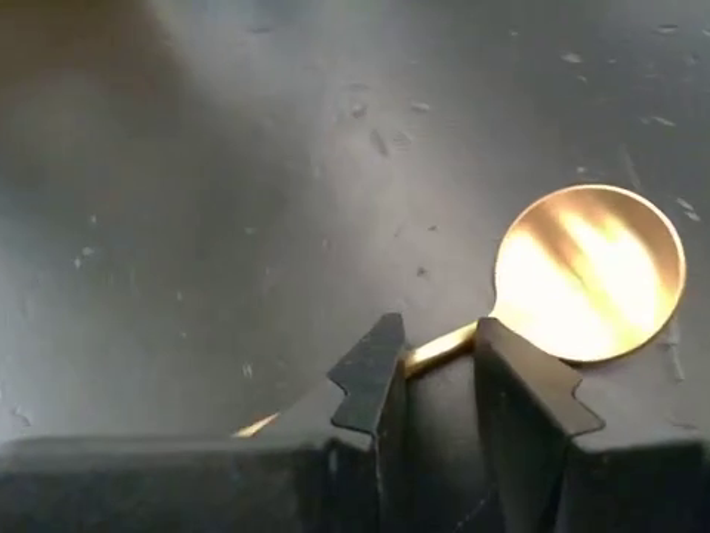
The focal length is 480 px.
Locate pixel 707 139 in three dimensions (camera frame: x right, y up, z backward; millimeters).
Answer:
(85, 31, -109)

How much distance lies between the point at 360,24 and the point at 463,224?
72mm

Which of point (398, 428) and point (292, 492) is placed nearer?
point (292, 492)

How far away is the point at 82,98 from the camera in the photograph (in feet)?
0.51

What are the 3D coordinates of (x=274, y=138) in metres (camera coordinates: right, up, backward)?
(-0.022, 0.035, -0.135)

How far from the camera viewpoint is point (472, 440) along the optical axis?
97mm

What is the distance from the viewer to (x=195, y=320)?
122mm

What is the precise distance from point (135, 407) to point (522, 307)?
93mm

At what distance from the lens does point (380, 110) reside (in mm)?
131

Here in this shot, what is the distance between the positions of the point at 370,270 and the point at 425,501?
5.2 cm

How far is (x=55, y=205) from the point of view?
14.3 centimetres

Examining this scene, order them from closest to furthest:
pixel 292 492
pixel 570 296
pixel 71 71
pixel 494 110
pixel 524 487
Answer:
1. pixel 292 492
2. pixel 524 487
3. pixel 570 296
4. pixel 494 110
5. pixel 71 71

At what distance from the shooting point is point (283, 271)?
0.12 meters

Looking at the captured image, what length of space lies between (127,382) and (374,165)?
0.266 ft

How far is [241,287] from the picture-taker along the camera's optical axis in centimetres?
12.2

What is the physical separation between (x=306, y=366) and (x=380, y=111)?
7.0 cm

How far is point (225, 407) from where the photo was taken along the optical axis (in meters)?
0.11

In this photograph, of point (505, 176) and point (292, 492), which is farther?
point (505, 176)

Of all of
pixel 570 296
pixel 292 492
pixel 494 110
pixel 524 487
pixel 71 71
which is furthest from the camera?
pixel 71 71

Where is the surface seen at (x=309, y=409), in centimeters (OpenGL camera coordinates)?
(-0.6, -1.9, -6.5)

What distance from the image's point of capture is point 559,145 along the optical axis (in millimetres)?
117

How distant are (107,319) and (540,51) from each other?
0.440 feet

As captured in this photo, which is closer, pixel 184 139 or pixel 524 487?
pixel 524 487
